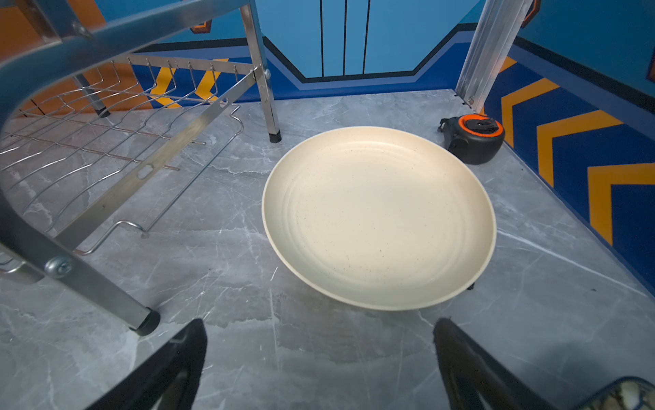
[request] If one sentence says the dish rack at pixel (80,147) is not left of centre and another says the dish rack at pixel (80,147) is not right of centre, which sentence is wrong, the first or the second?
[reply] the first
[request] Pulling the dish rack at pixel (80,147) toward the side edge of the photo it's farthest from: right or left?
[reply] right
